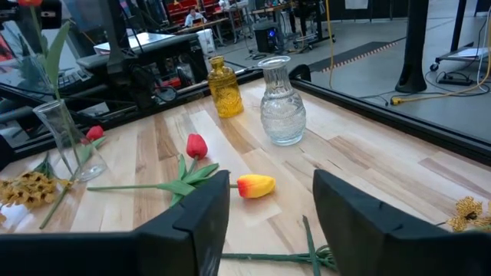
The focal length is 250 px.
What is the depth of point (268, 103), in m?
0.38
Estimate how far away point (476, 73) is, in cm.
251.4
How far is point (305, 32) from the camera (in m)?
5.02
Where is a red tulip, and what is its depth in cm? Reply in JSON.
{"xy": [197, 144], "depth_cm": 41.3}
